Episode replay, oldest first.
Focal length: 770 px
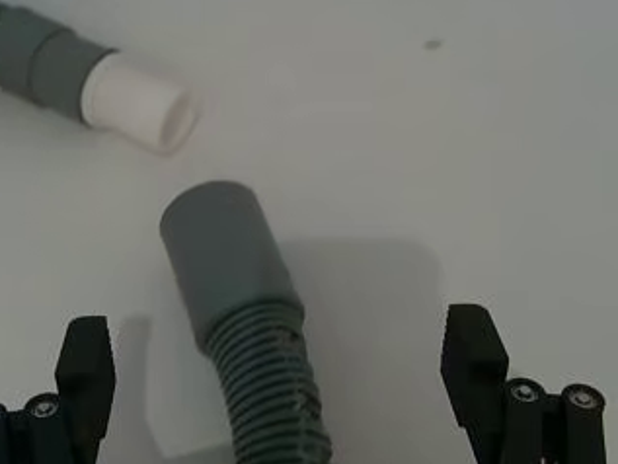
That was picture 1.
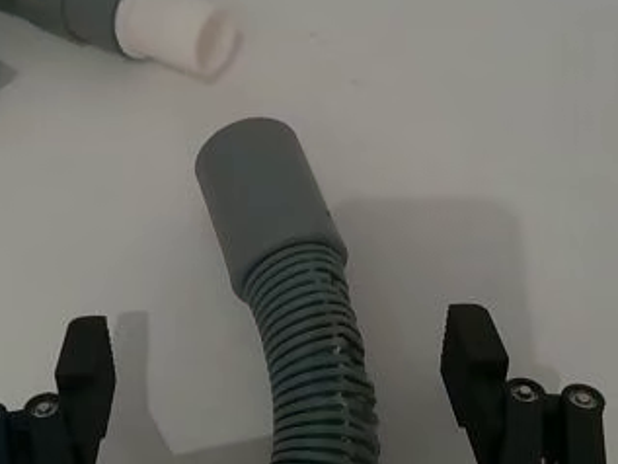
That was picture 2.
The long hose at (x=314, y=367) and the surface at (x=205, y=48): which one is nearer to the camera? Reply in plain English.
The long hose at (x=314, y=367).

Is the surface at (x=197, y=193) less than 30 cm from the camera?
yes

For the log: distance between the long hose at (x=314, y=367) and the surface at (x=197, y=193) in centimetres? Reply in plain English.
~6.3 cm

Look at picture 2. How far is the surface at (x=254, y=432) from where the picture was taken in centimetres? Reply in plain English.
16.4 cm, roughly.

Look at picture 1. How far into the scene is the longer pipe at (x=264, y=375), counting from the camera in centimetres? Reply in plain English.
Its depth is about 16.0 cm.

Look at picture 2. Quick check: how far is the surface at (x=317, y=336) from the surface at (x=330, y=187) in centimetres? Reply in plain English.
That's roughly 5.0 cm.

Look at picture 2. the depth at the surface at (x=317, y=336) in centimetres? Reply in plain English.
The surface at (x=317, y=336) sits about 15.5 cm away.

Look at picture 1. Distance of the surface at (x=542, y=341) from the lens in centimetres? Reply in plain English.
The surface at (x=542, y=341) sits about 19.1 cm away.

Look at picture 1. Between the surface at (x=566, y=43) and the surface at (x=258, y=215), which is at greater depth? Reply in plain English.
It would be the surface at (x=566, y=43).

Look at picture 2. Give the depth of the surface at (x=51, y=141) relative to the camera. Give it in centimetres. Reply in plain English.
Maybe 20.8 cm.

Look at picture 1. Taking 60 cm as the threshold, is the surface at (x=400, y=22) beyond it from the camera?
no

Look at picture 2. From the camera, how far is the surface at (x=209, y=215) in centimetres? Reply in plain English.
That's 17.7 cm.

